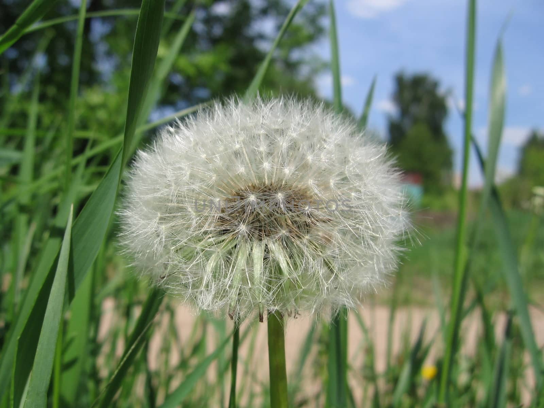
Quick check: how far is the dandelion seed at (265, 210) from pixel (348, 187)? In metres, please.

0.015 m

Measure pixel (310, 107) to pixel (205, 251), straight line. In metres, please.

0.035 m

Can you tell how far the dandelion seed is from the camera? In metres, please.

0.100 m

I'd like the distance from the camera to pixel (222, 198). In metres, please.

0.102 m

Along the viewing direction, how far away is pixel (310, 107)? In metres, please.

0.112 m

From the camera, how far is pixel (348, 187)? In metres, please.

0.103 m

